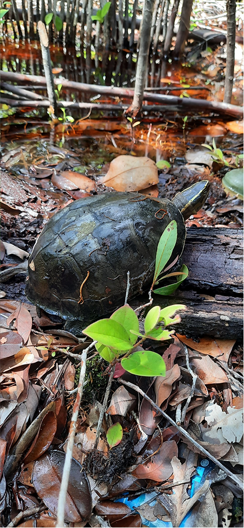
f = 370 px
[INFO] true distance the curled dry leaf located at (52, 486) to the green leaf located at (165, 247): 19.8 centimetres.
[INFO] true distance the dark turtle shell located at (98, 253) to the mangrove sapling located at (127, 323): 11.1 centimetres.
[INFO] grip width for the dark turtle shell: 10.8 centimetres.
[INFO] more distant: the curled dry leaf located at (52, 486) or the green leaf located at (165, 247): The green leaf.
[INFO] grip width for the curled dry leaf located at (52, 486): 3.4 centimetres.
